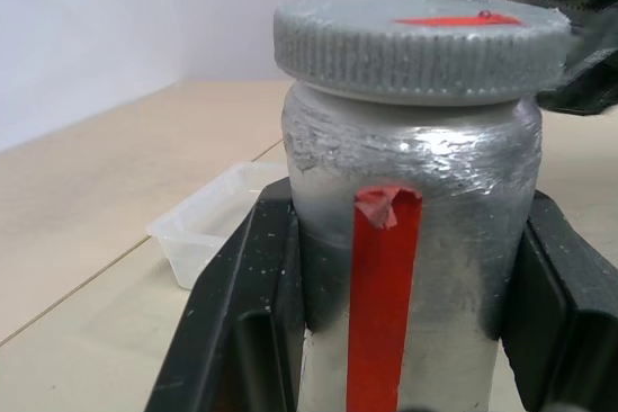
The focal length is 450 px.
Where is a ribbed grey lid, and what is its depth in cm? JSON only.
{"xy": [384, 46], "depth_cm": 5.6}
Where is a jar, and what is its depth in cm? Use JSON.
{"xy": [411, 96], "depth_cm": 5.8}
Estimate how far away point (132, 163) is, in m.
0.490
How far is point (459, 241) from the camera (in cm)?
6.5
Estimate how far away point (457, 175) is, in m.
0.061
